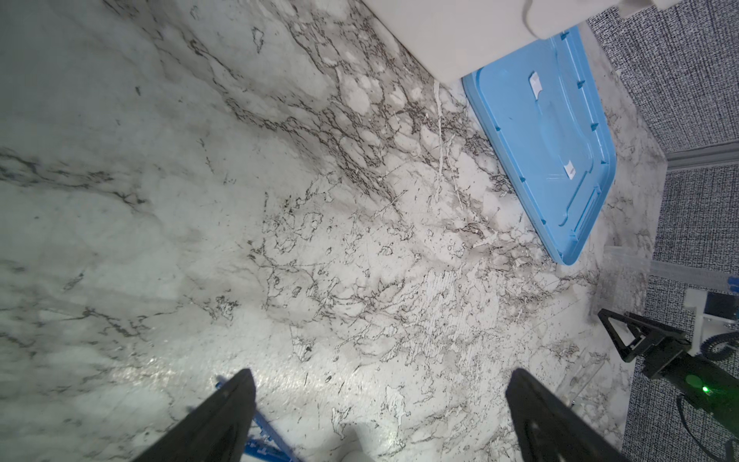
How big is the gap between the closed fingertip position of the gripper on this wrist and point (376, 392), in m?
0.182

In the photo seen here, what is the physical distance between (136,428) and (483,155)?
382mm

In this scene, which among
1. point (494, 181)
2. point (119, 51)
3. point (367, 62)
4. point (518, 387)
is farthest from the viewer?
point (494, 181)

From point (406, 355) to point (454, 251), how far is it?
0.118 m

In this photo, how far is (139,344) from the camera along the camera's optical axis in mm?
163

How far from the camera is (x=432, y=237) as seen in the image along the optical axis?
0.280 m

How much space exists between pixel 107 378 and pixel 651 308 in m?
0.999

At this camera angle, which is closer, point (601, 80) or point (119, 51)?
point (119, 51)

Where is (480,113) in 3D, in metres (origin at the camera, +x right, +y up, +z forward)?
(0.117, 0.133, 0.299)

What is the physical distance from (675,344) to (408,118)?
0.480 metres

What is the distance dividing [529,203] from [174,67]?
1.255 ft

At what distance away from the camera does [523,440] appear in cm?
8.4

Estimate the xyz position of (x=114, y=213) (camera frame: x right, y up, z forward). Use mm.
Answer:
(-160, 14, 155)

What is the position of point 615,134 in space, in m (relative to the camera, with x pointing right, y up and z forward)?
(0.454, 0.186, 0.497)

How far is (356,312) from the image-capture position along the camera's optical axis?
0.238 meters

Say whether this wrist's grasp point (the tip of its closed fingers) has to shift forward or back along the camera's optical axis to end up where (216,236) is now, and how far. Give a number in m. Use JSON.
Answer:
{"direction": "forward", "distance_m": 0.087}

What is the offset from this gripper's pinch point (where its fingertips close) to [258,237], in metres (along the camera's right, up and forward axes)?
(-0.091, 0.051, 0.100)

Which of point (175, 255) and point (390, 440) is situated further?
point (390, 440)

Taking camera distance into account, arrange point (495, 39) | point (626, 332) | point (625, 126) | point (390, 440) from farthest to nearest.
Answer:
point (625, 126) > point (626, 332) > point (390, 440) > point (495, 39)

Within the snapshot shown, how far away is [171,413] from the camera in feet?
0.565

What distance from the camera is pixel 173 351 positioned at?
0.563 ft

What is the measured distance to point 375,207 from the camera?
243 mm

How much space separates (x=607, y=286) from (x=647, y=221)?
0.242 metres

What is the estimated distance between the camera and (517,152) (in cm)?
33.9

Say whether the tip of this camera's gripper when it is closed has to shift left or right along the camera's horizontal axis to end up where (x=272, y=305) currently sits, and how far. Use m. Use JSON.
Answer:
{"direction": "left", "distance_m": 0.083}

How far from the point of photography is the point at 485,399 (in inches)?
13.12

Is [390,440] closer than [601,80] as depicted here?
Yes
